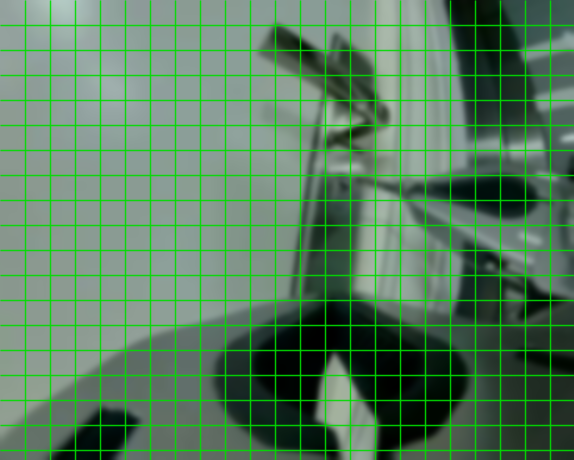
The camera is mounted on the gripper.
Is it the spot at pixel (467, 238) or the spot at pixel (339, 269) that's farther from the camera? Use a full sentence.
Of the spot at pixel (467, 238) and the spot at pixel (339, 269), the camera is farther from the spot at pixel (339, 269).
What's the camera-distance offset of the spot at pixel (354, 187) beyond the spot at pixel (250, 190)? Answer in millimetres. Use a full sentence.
How much farther the spot at pixel (354, 187) is than the spot at pixel (250, 190) from the camera: 35 millimetres.
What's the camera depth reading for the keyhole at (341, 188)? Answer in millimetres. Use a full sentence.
The keyhole at (341, 188) lies at roughly 200 millimetres from the camera.
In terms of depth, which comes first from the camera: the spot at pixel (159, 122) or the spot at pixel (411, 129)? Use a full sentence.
In this photo, of the spot at pixel (159, 122) and the spot at pixel (411, 129), the one closer to the camera is the spot at pixel (159, 122).
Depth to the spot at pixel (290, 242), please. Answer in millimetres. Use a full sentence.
The estimated depth of the spot at pixel (290, 242) from the camera is 193 millimetres.
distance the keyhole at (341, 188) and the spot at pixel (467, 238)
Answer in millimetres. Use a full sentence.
The keyhole at (341, 188) and the spot at pixel (467, 238) are 128 millimetres apart.
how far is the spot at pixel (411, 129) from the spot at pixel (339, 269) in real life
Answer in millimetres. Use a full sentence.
As the crow flies, the spot at pixel (339, 269) to the spot at pixel (411, 129) is 197 millimetres.
